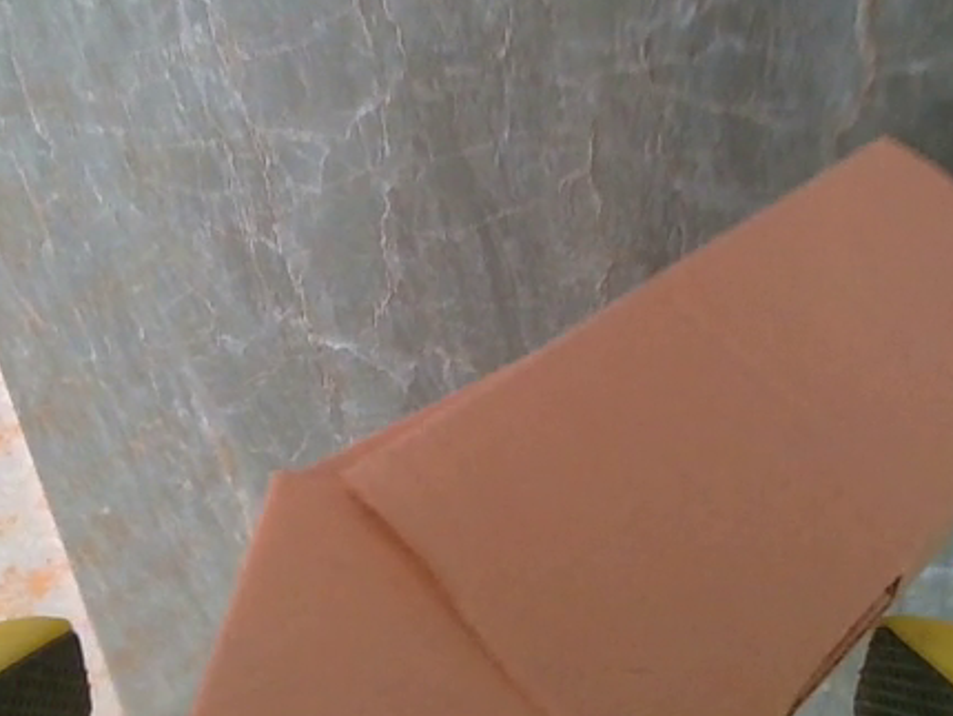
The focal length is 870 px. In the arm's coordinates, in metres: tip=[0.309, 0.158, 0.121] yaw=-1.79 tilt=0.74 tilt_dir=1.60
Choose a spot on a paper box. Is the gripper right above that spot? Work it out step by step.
Paper box: pixel (703, 471)
Going straight down, the gripper lands at: (855, 271)
Error right in the picture ≈ 0.011 m (measured in the arm's xy plane; from this camera angle, the point appears left of the landing spot)
Error up in the picture ≈ 0.018 m (measured in the arm's xy plane; from this camera angle, the point appears below the landing spot)
Picture right, in the arm's axes = (cos(yaw), sin(yaw)) = (cos(-1.79), sin(-1.79)) = (-0.217, -0.976)
Picture up, in the arm's axes = (-sin(yaw), cos(yaw)) = (0.976, -0.217)
Move = error right × picture right + error up × picture up = 0.011 × (-0.217, -0.976) + 0.018 × (0.976, -0.217) = (0.015, -0.015) m
Goal = tip + move = (0.309, 0.158) + (0.015, -0.015) = (0.324, 0.143) m
Length of the move = √(0.015² + (-0.015)²) = 0.021 m
Lined up (within 0.02 m)? 0.021 ≥ 0.02, so no
